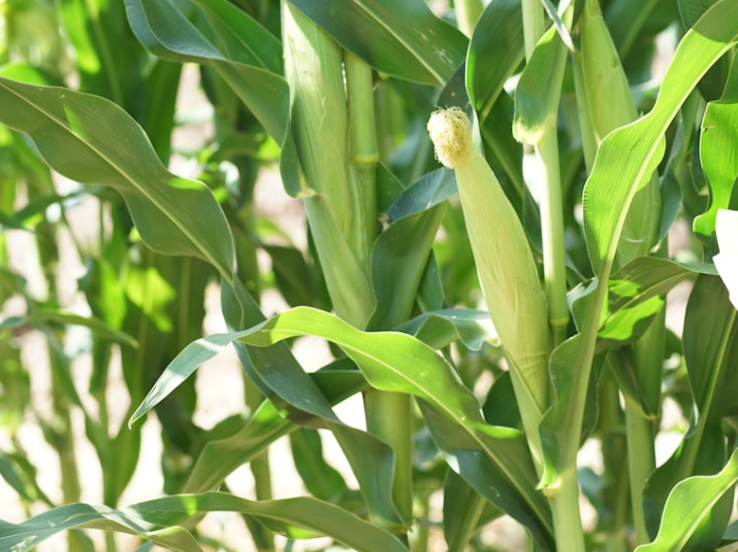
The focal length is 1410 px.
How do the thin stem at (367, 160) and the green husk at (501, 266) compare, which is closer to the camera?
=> The green husk.
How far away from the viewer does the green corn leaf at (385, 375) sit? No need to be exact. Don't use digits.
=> One hundred fourteen centimetres.
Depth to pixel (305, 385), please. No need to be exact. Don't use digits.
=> One hundred twenty-one centimetres.
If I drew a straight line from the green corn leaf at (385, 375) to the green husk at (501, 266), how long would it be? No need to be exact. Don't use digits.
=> Fourteen centimetres.
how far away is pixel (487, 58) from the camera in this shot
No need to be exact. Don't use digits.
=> One hundred sixteen centimetres.
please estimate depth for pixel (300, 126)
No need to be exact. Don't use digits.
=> One hundred twenty-three centimetres.
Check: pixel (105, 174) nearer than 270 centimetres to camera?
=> Yes.
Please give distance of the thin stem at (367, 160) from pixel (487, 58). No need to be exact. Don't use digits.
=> Seventeen centimetres.
